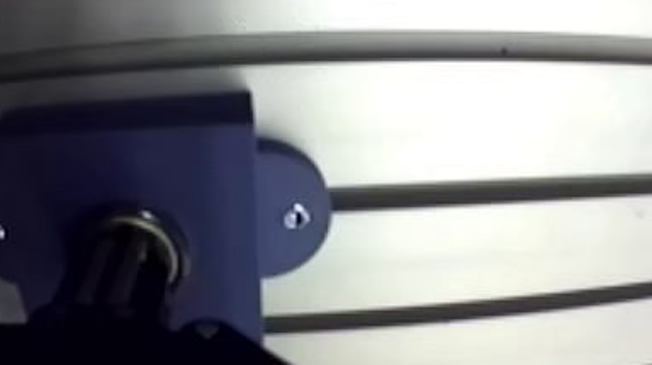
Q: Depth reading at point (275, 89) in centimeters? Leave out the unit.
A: 18.9
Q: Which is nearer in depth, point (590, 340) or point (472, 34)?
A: point (472, 34)
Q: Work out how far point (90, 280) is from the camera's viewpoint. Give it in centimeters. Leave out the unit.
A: 14.8
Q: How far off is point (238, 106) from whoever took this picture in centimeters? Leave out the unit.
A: 17.6
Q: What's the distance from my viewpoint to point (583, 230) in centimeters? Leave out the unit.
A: 22.7
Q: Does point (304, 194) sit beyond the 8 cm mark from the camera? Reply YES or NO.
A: YES
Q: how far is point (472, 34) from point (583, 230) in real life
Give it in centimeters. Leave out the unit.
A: 8.6
